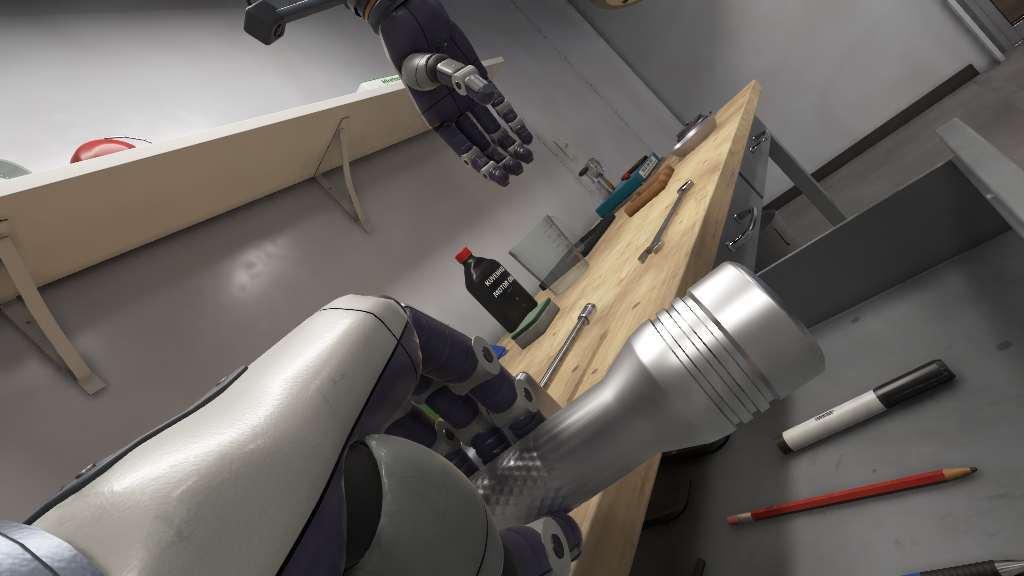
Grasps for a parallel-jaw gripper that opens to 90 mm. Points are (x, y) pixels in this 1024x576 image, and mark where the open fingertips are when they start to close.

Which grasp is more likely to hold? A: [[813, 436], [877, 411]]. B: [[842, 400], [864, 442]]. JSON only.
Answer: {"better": "B", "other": "too_narrow"}

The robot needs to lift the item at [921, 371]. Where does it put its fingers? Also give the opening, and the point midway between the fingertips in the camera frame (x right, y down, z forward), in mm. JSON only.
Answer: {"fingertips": [[846, 398], [880, 437]], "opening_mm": 60, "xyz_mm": [277, 102, 397]}

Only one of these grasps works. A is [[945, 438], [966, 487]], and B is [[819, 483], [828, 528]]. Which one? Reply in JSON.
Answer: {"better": "B", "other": "off_balance"}

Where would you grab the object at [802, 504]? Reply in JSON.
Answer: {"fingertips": [[833, 524], [841, 479]]}

